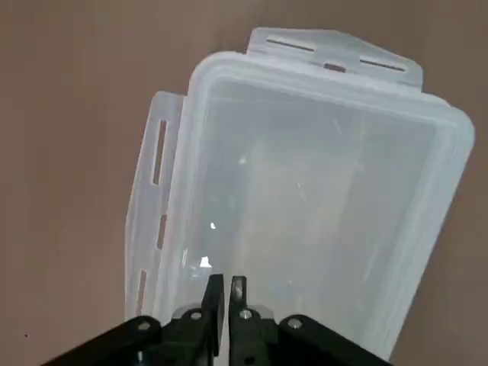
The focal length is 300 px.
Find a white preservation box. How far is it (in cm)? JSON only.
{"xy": [319, 165], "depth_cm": 27.6}
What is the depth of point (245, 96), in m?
0.259
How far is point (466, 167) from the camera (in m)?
0.274
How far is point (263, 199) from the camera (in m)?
0.287
